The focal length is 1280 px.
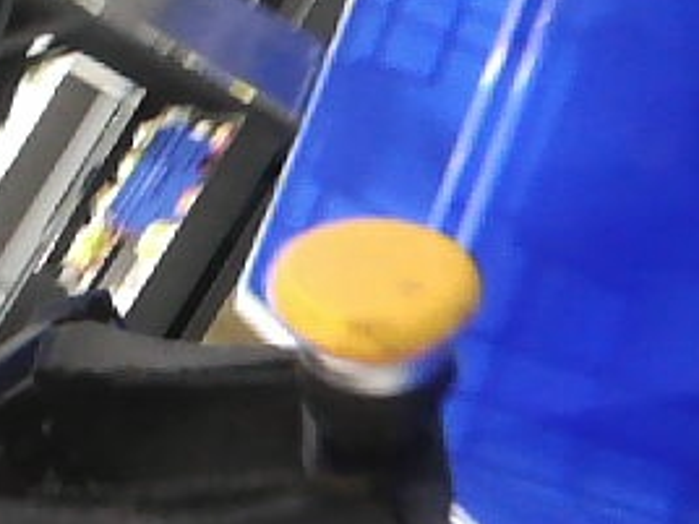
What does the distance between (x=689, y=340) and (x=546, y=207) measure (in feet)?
0.306

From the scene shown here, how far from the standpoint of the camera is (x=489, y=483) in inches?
20.67

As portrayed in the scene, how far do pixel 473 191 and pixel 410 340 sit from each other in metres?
0.326

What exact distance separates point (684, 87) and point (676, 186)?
0.143 ft

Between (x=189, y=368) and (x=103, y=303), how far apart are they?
7.0 cm

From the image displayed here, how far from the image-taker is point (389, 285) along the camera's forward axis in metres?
0.228

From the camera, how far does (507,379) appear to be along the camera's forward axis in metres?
0.548

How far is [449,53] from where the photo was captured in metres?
1.011

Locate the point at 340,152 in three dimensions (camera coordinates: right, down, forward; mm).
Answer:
(-7, -85, 1002)

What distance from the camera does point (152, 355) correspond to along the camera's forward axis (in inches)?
10.82

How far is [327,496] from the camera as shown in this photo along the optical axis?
234mm

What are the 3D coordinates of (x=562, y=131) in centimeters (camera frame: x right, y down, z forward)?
(9.0, -5.6, 54.2)

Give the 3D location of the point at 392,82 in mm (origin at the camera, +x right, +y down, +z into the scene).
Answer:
(34, -140, 1005)

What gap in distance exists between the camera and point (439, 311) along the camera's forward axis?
0.735ft

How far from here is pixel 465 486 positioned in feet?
1.653

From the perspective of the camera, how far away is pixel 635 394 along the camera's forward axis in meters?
0.562
